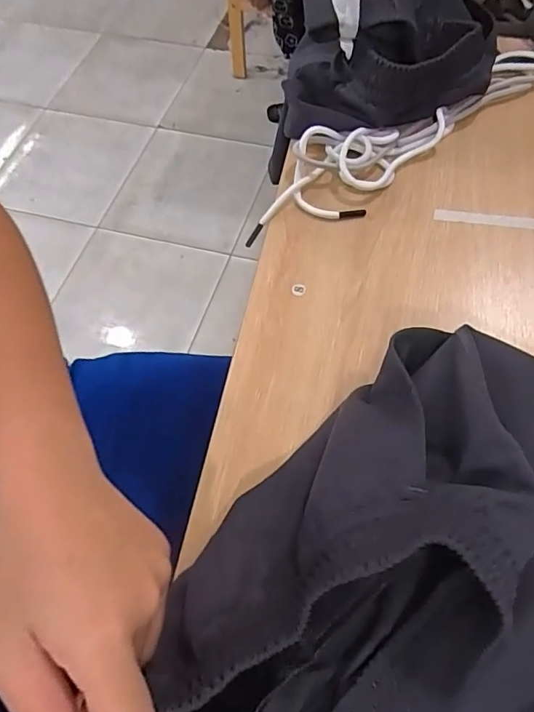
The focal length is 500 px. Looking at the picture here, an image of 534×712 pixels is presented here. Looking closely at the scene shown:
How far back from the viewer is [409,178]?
43.1 centimetres

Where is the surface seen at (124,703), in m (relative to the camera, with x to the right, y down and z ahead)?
(-0.054, 0.138, 0.225)

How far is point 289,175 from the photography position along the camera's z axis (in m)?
0.459

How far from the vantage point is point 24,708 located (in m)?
0.229

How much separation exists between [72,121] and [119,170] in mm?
277

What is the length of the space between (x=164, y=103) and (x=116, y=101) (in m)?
0.159

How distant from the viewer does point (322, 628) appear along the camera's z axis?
28.9 cm

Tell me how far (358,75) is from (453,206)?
15.3 centimetres

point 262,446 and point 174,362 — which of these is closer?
point 262,446

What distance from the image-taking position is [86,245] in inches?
58.94

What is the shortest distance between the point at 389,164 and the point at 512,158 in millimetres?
114

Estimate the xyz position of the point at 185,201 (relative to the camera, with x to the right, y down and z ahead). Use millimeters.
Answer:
(-223, -461, 1476)

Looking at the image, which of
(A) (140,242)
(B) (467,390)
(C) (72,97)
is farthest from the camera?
(C) (72,97)

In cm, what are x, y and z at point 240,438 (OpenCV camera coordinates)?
(-1.5, 5.6, 37.0)

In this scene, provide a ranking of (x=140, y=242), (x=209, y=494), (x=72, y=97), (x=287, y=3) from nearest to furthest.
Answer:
(x=209, y=494), (x=287, y=3), (x=140, y=242), (x=72, y=97)

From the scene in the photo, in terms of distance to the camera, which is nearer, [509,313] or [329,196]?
[509,313]

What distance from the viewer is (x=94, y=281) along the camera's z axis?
1480 mm

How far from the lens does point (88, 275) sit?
4.871ft

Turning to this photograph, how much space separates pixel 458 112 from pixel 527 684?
0.446 m

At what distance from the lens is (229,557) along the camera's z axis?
0.313 meters

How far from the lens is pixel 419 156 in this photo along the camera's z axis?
0.434m

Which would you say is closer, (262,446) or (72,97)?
(262,446)

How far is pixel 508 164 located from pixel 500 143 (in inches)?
1.04
